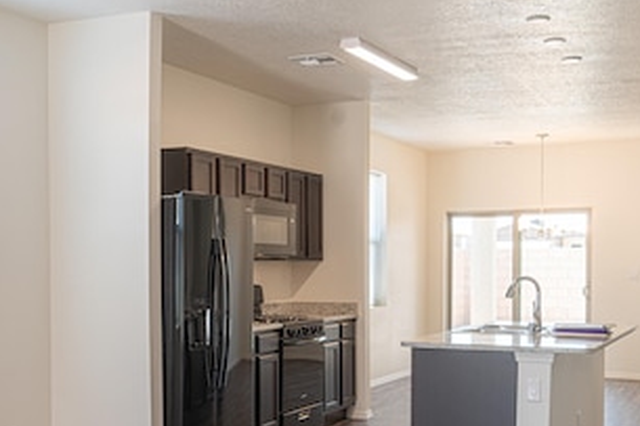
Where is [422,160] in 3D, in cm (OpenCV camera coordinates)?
(127, -64, 1170)

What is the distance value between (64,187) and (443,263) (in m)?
7.12

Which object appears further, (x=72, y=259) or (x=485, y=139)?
(x=485, y=139)

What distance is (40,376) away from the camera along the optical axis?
5211mm

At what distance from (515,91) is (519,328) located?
230 centimetres

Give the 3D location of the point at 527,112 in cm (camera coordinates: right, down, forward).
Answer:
(191, -91, 879)

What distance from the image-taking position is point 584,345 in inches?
194

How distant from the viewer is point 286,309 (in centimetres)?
796

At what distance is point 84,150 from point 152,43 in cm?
71

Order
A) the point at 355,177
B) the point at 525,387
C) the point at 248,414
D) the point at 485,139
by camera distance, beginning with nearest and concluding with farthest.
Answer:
the point at 525,387
the point at 248,414
the point at 355,177
the point at 485,139

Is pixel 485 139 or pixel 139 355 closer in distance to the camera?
pixel 139 355

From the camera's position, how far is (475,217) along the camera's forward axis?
11.7 meters

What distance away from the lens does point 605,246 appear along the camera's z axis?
10.9 metres

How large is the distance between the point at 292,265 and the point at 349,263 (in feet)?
1.70

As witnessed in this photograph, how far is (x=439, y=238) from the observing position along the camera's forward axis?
1175 cm

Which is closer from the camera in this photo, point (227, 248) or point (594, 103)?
point (227, 248)

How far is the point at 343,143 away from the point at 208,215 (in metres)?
2.89

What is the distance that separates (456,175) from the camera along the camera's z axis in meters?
11.7

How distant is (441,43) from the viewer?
19.7 ft

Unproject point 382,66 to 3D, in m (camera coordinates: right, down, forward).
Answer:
(0.41, -0.97, 6.30)

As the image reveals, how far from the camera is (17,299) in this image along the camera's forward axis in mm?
5071

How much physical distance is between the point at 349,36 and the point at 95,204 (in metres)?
1.86

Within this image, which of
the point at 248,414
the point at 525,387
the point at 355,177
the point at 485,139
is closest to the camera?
the point at 525,387
